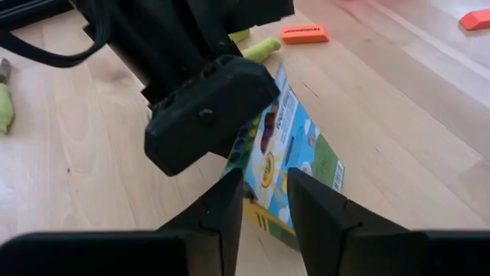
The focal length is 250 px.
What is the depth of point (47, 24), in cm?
37.7
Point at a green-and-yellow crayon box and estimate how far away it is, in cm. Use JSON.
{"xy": [281, 142], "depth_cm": 13.5}
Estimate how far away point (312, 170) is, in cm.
15.7
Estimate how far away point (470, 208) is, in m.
0.187
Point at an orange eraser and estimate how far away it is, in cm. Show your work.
Position in the image: (303, 34)
Edge pixels: (281, 35), (326, 32)
Size in the image = sqrt((326 - 281)^2 + (35 - 32)^2) = 45 px
Physical size: about 5.3 cm
Distance = focal length * physical size / size in the image = 250 * 5.3 / 45 = 29.4 cm
